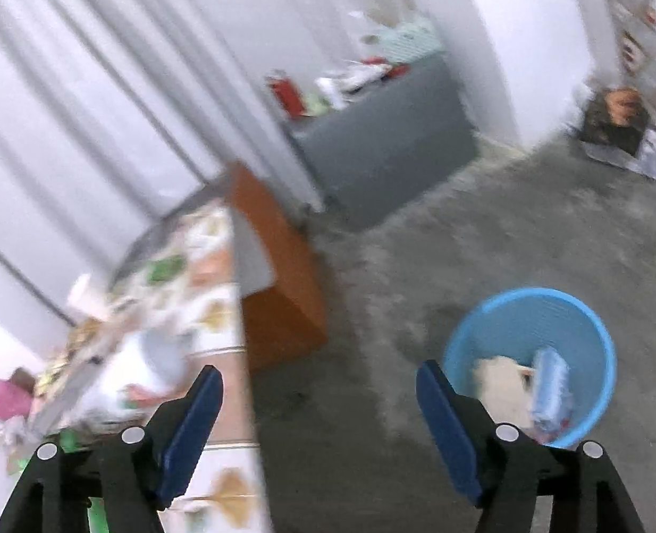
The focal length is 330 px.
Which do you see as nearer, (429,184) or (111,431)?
(111,431)

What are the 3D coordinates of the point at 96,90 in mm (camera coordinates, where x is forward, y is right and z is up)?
(755, -742, 593)

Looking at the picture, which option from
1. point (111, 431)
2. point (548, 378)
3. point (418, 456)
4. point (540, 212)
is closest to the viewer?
point (111, 431)

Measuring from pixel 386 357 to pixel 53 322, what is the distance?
1467mm

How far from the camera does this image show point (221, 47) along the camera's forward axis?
853 mm

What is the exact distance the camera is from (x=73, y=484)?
0.162ft

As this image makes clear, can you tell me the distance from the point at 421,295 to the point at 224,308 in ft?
1.899

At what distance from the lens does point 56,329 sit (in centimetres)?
111.0

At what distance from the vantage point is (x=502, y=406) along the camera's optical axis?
412mm

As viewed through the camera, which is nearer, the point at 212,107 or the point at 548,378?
the point at 548,378

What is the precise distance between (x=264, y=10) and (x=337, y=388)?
1.215 metres

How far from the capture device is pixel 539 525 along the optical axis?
328 mm

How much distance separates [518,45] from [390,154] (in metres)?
0.601

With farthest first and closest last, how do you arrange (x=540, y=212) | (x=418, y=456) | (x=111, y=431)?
(x=540, y=212)
(x=418, y=456)
(x=111, y=431)

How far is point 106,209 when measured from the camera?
101.7 cm

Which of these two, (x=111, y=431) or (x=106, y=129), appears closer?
(x=111, y=431)

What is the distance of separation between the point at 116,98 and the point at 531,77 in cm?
135.7

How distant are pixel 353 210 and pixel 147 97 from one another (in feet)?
2.525

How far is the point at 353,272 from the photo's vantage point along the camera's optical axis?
999mm

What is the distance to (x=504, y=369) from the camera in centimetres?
45.0

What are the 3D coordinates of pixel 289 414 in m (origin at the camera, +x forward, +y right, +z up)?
(0.753, -0.095, -0.368)

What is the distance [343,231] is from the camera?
1.169 m

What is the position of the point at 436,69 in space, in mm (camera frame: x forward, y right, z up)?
(838, 336, 611)
